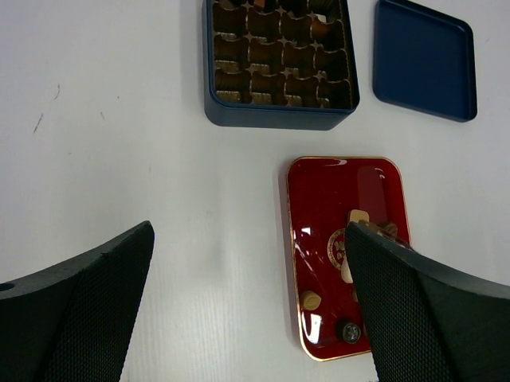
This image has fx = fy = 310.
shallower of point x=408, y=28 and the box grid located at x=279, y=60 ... the box grid located at x=279, y=60
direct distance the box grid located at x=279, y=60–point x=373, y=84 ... 16.4 centimetres
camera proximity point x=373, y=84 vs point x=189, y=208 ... point x=189, y=208
